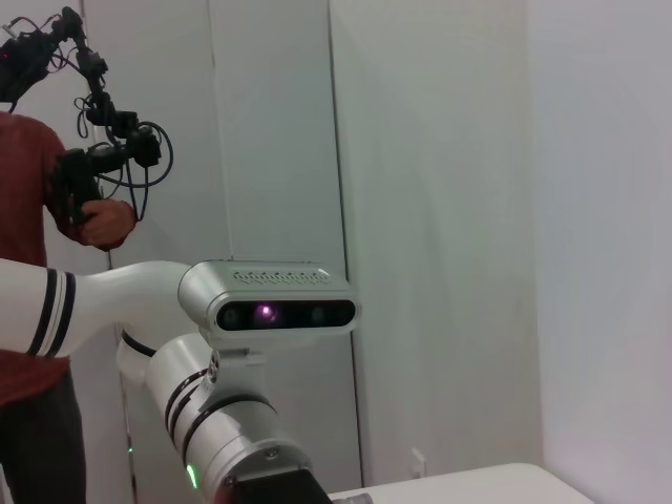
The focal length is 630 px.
Question: How far does the point at (96, 376) lie from the point of view of this shot, in m?
Answer: 2.26 m

Question: 0.36 m — is the point at (106, 309) closer than that to the camera? Yes or no?
Answer: no

Question: what depth is the point at (440, 129) at
(Unit: m)
Answer: 1.45 m

Question: Which of these is closer to the viewer: the point at (459, 274) or the point at (211, 67)?
Answer: the point at (459, 274)

Question: Based on this photo, what's the distance between the point at (582, 247) and the point at (96, 376), in m?
Answer: 1.95 m

Question: Estimate the distance from the camera to the point at (582, 247). (Unit: m)
Answer: 0.76 m

